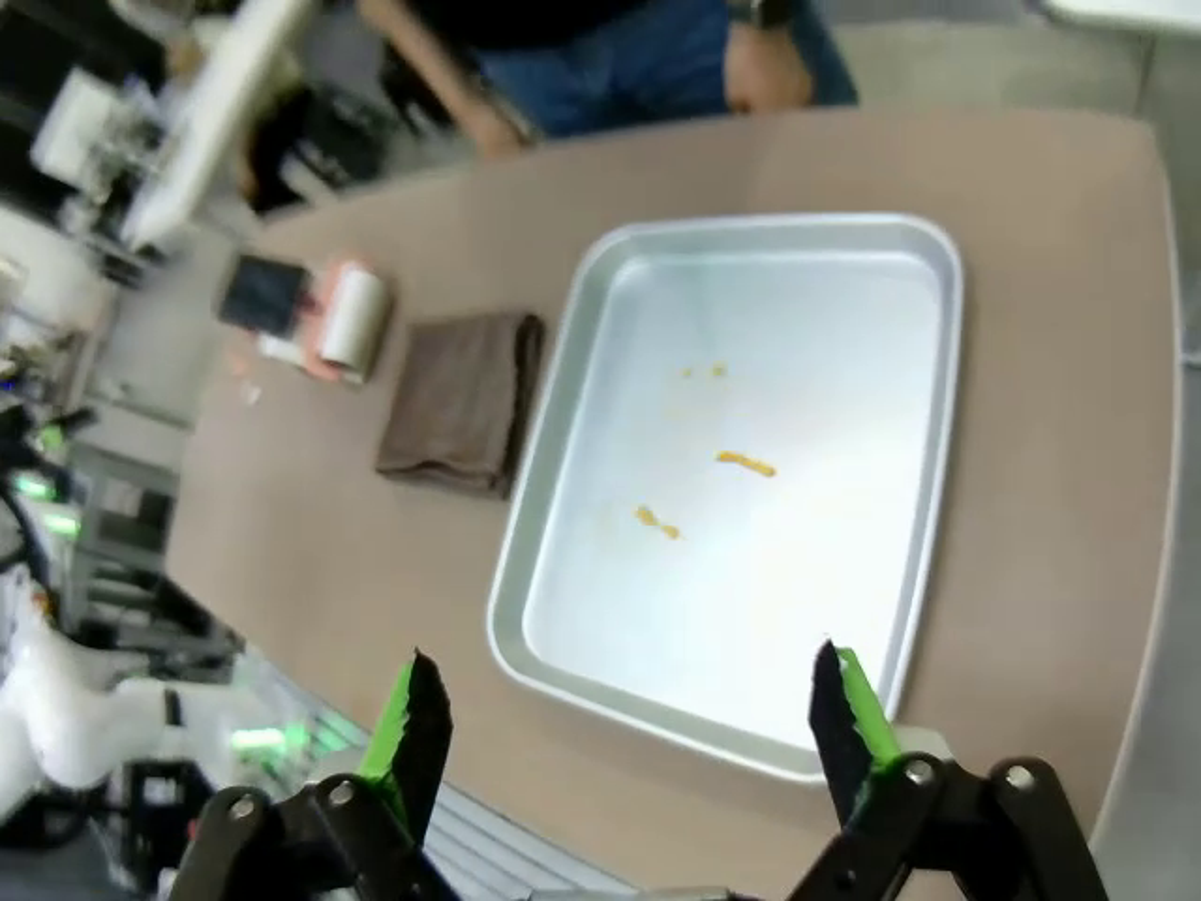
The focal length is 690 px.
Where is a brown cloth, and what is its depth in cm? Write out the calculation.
Position in the image: (464, 395)
Edges: (442, 484), (481, 315)
Apparent span = sqrt((481 - 442)**2 + (484 - 315)**2) = 173 px
Physical span ~ 16.1 cm
Distance from the camera = focal length * physical span / apparent span = 690 * 16.1 / 173 = 64.2 cm
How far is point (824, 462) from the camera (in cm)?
42.1
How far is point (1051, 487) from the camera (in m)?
0.338
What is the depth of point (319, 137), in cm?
222.4
